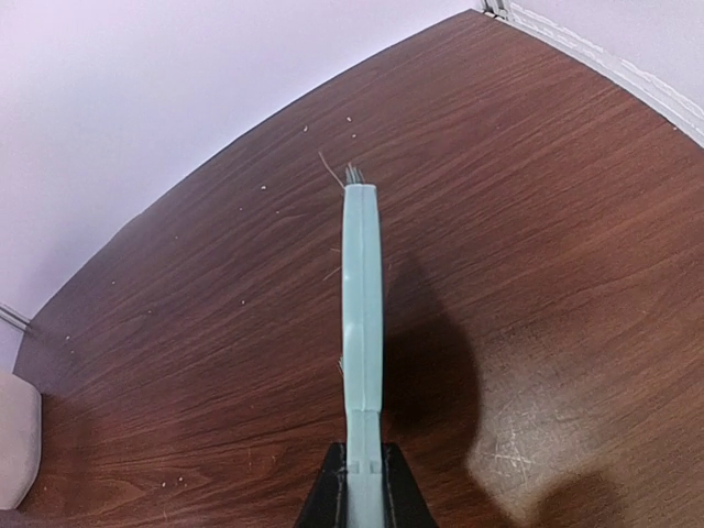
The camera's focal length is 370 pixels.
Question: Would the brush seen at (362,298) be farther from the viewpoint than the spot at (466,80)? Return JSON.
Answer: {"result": false}

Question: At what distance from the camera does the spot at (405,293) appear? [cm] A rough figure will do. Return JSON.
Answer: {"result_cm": 22}

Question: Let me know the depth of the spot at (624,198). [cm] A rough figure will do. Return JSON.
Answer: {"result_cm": 18}

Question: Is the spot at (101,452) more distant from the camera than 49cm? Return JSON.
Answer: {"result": false}

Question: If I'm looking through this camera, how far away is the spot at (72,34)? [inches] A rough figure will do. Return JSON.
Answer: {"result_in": 13}

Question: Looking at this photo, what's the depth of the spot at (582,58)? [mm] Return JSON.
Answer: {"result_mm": 302}

